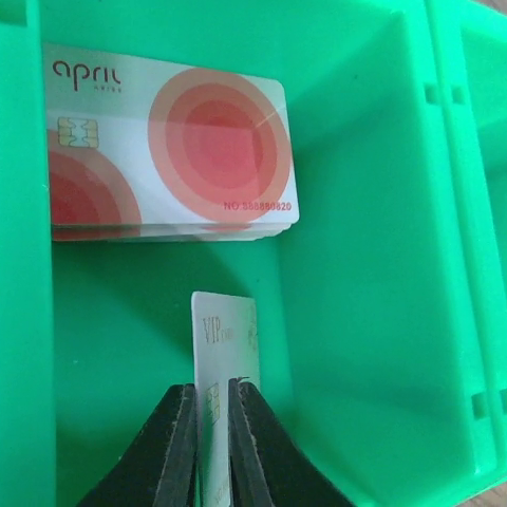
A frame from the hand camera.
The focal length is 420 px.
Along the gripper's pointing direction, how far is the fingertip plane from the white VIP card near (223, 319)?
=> 1.1 in
